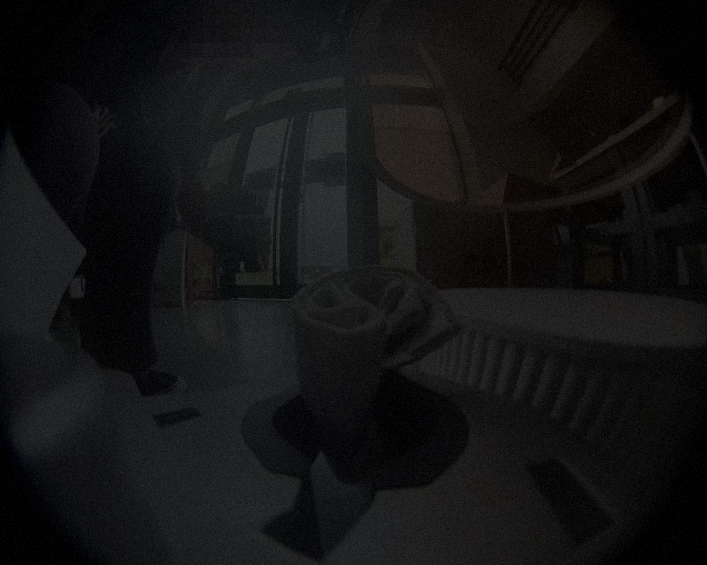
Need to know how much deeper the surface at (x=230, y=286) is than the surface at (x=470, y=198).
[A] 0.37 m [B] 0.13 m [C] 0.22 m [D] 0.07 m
A
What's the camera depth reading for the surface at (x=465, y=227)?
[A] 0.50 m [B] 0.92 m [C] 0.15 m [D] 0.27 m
A
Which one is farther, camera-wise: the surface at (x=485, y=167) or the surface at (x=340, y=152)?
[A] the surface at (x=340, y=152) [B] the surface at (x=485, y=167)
A
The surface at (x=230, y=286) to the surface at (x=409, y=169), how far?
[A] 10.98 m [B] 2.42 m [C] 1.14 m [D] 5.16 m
B
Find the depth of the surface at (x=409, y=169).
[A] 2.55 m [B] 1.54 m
B
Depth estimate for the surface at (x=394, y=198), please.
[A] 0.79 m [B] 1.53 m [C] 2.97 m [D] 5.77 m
B
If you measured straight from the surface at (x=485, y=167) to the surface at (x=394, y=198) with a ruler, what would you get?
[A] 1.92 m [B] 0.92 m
B
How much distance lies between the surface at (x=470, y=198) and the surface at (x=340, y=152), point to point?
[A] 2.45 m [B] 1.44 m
B
